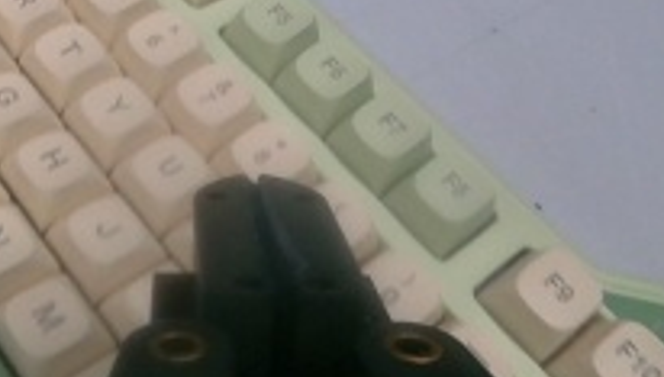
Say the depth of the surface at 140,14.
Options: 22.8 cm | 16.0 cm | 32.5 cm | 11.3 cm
16.0 cm

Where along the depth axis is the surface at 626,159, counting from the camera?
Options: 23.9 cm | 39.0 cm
23.9 cm

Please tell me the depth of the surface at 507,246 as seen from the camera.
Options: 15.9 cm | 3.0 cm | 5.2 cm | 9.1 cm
15.9 cm

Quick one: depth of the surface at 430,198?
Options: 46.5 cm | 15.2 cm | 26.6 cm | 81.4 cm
15.2 cm

